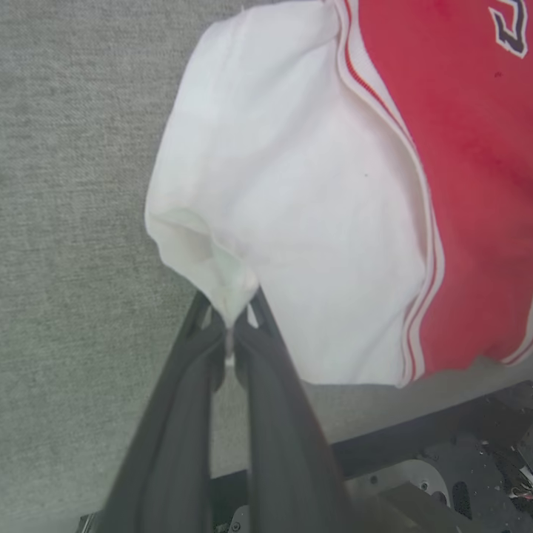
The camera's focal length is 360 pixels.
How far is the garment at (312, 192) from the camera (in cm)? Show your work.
Physical size: about 10.9 cm
Opposite edges: (148, 192), (420, 192)
Apparent size = 420 - 148 = 272 px
Depth = focal length * physical size / apparent size = 360 * 10.9 / 272 = 14.4 cm
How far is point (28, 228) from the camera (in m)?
0.120
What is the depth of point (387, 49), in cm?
14.5
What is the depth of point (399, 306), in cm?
14.7
